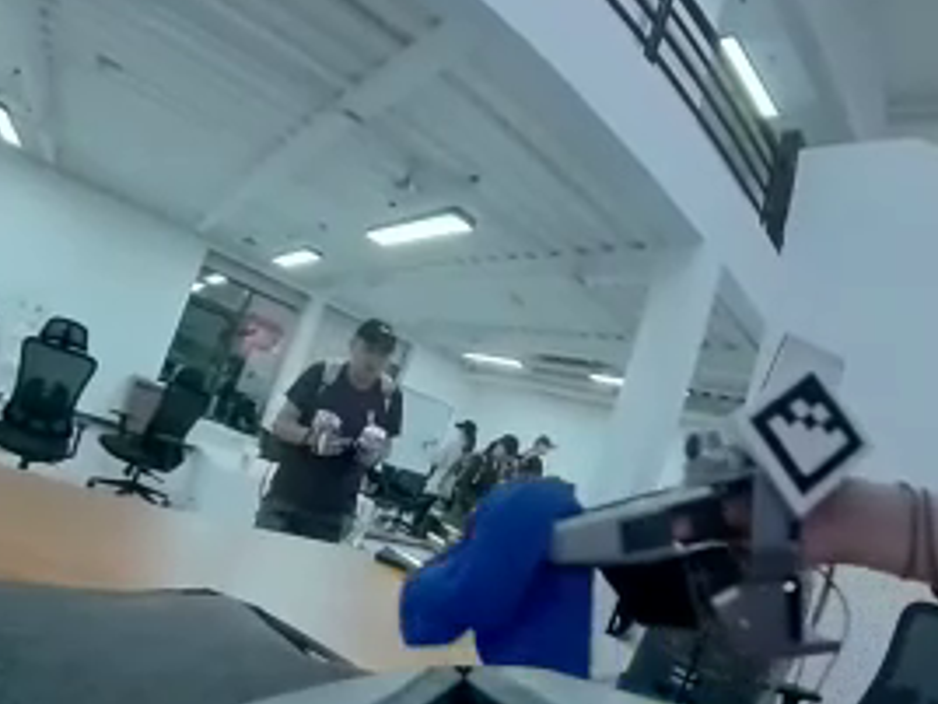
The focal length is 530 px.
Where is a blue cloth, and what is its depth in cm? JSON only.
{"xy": [498, 590], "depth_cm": 29.4}
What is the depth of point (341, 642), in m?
0.593
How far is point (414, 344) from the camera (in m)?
5.081
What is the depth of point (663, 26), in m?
2.313
